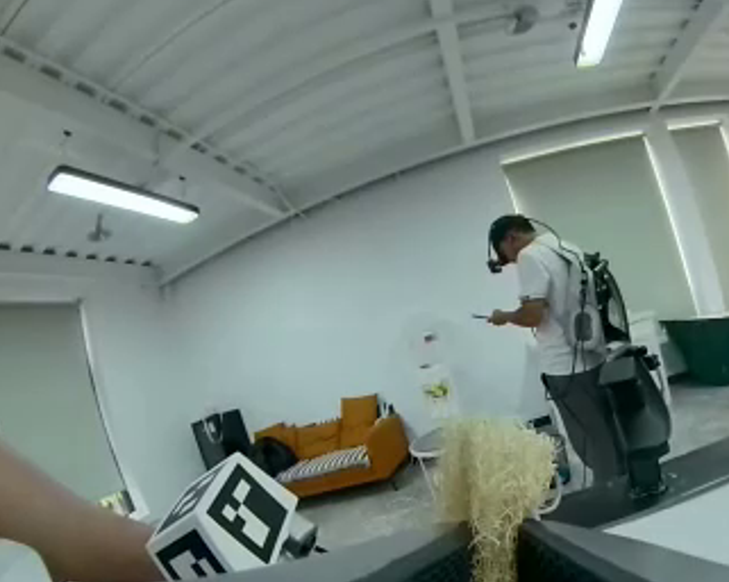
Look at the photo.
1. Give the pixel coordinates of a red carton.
This image doesn't seem to have a red carton in it.
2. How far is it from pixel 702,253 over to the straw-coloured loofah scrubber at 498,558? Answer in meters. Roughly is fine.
3.7 meters
